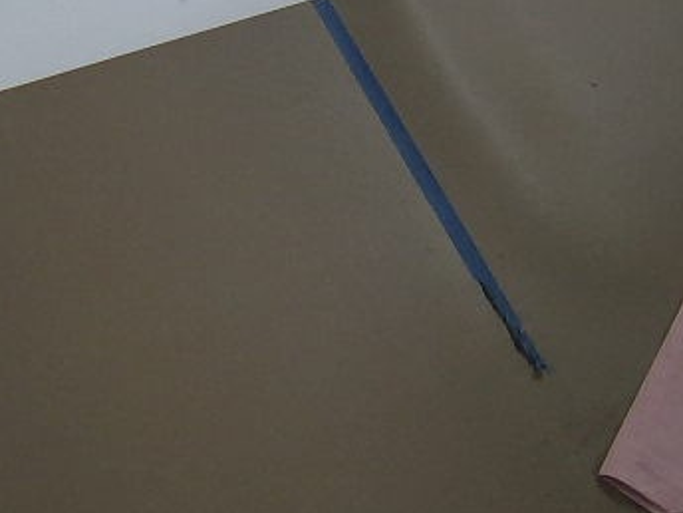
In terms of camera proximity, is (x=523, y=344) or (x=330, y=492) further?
(x=523, y=344)

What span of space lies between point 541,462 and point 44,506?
22.5cm

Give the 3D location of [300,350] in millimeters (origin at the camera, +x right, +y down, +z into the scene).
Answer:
(-20, 46, 444)

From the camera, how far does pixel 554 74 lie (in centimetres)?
54.1

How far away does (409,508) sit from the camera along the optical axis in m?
0.413

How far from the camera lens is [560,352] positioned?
0.457 metres

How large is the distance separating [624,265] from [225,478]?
0.765ft

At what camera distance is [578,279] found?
18.79 inches

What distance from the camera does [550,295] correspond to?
47.1 centimetres

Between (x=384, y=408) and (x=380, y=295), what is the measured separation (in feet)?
0.196

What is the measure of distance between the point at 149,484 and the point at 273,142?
19.3cm

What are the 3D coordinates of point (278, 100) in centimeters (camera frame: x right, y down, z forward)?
(-3.4, -8.6, 51.3)

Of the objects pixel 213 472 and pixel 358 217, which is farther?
pixel 358 217

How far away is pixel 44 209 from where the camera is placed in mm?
467

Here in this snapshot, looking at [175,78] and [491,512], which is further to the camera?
[175,78]

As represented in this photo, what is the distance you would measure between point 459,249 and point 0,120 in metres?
0.250

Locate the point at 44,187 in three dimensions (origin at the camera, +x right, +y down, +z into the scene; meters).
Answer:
(-0.151, -0.035, 0.472)

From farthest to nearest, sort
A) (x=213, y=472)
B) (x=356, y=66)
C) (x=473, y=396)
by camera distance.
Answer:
(x=356, y=66) → (x=473, y=396) → (x=213, y=472)

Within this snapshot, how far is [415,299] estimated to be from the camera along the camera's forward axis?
0.463m

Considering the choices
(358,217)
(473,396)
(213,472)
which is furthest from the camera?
(358,217)

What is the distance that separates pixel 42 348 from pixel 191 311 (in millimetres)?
72

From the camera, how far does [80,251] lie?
457mm

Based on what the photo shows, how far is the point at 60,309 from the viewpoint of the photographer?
0.442m
